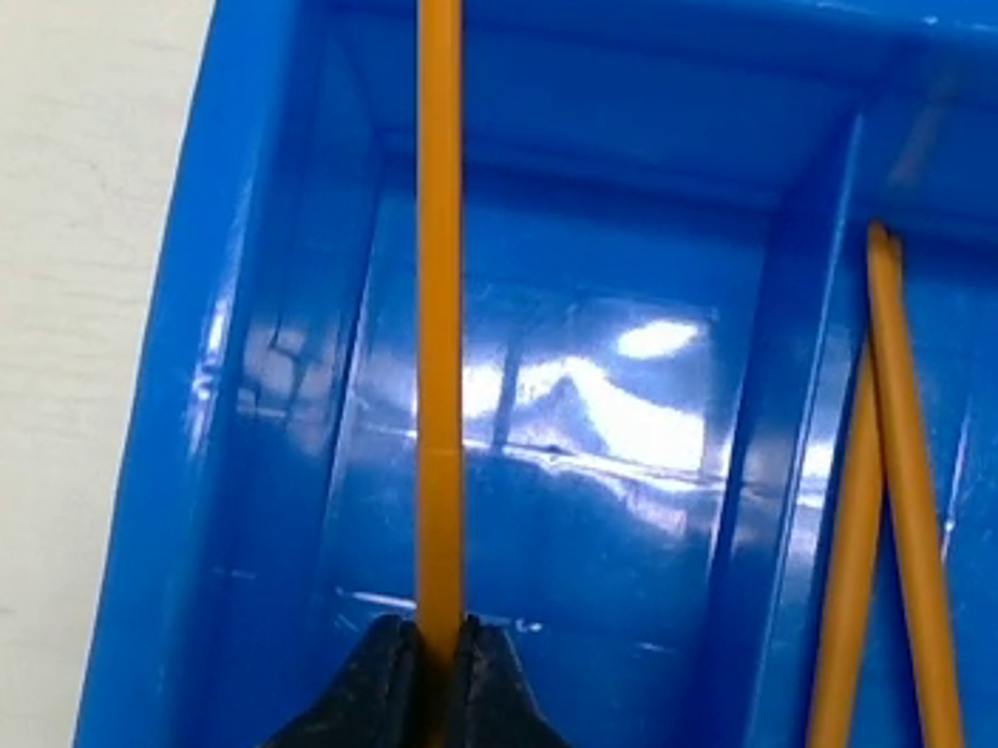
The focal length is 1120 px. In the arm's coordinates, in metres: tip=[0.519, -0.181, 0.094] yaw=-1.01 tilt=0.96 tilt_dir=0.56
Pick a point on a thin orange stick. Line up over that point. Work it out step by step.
Thin orange stick: pixel (438, 627)
Where the gripper would land: (459, 636)
Gap right in the image: about 0.001 m
Gap up in the image: about 0.003 m
Image right, in the arm's axes = (cos(yaw), sin(yaw)) = (cos(-1.01), sin(-1.01)) = (0.532, -0.847)
Image up, in the arm's axes = (-sin(yaw), cos(yaw)) = (0.847, 0.532)
Move = gap right * image right + gap up * image up = 0.001 * (0.532, -0.847) + 0.003 * (0.847, 0.532) = (0.003, 0.001) m
New position = tip + move = (0.519, -0.181) + (0.003, 0.001) = (0.522, -0.180) m
Distance to move = sqrt(0.003^2 + 0.001^2) = 0.003 m
Already lined up (within 0.02 m)? 0.003 < 0.02, so yes
